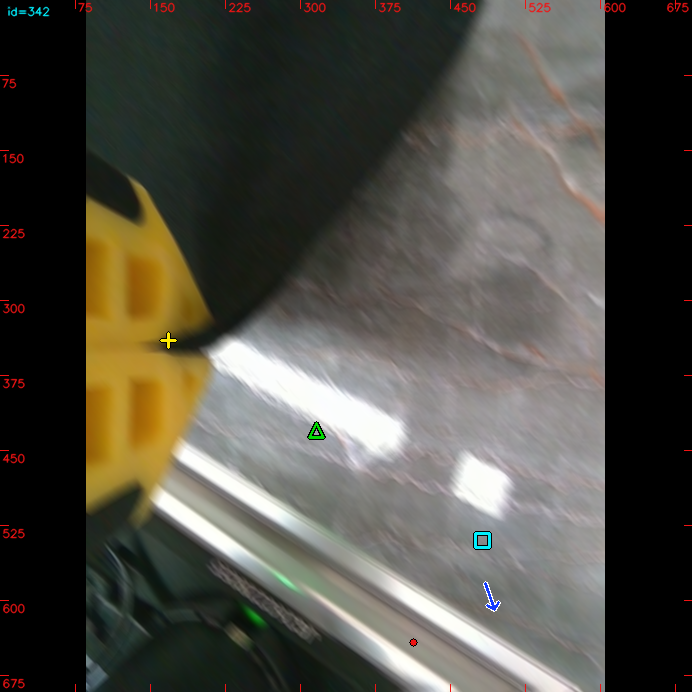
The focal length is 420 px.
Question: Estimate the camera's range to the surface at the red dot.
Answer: Approximately 13.2 cm

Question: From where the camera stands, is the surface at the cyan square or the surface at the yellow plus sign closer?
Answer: The surface at the yellow plus sign

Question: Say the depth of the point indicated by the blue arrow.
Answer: Approximately 12.3 cm

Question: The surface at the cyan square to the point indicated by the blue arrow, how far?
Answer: Approximately 2.1 cm

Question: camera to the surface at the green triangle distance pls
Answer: Approximately 13.9 cm

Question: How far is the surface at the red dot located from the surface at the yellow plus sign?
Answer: Approximately 12.3 cm

